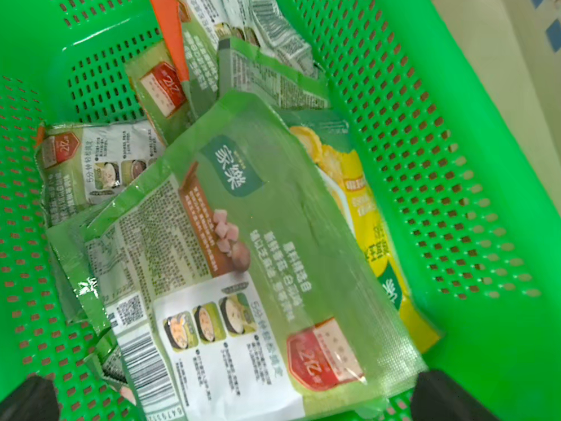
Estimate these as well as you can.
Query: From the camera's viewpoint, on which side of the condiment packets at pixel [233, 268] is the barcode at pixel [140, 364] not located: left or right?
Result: Right.
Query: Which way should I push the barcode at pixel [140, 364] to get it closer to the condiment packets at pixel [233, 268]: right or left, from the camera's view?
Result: Right.
